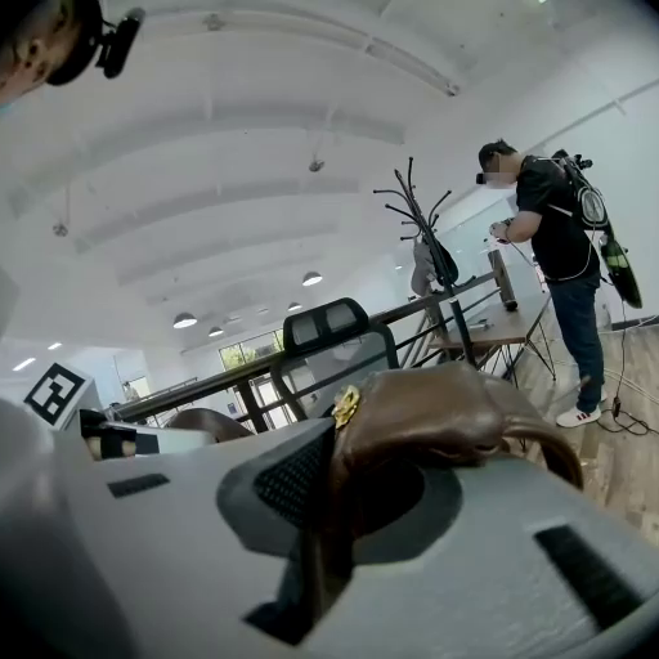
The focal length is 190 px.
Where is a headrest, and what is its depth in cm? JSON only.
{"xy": [328, 326], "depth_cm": 80.5}
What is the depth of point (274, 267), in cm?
460.3
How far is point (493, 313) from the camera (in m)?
1.206
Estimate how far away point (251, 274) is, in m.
4.467
